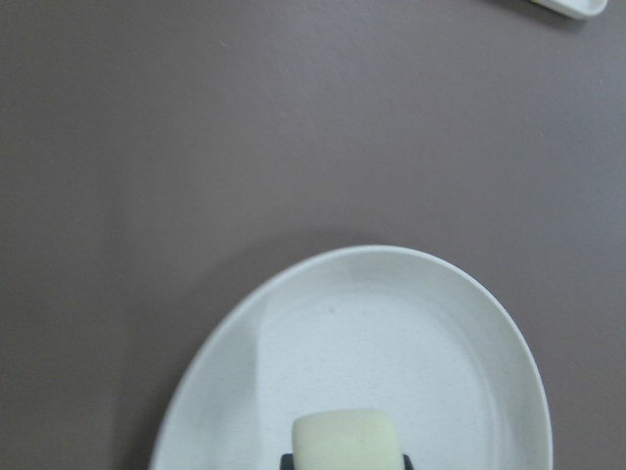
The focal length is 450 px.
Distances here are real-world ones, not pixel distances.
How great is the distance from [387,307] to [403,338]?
18 millimetres

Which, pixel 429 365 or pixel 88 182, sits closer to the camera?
pixel 88 182

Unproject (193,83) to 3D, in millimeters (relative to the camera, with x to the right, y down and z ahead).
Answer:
(-58, -75, 221)

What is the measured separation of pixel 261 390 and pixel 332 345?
4.0cm

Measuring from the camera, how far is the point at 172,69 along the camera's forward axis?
218 millimetres

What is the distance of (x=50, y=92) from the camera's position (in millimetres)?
195

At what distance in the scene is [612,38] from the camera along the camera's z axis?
36.3cm

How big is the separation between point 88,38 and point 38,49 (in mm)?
21

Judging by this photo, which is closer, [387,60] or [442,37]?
[387,60]

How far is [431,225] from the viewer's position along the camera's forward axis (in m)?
0.261

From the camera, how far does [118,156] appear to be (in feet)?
0.659

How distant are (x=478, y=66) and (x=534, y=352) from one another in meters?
0.185

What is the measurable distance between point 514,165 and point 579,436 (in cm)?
17.2

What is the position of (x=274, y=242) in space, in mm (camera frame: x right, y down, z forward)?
(-19, 2, 222)

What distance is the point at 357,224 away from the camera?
24.2 cm

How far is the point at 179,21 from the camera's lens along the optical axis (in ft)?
0.733

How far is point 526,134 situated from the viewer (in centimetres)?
30.4

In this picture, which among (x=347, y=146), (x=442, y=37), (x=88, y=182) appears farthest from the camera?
(x=442, y=37)

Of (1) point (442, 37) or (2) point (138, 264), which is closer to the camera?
(2) point (138, 264)

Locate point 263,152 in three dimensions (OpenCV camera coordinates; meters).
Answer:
(-0.025, -0.043, 0.229)

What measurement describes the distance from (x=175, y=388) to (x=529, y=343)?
205 millimetres

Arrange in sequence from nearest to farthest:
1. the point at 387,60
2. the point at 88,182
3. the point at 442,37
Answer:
1. the point at 88,182
2. the point at 387,60
3. the point at 442,37

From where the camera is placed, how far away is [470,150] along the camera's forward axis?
0.282 metres
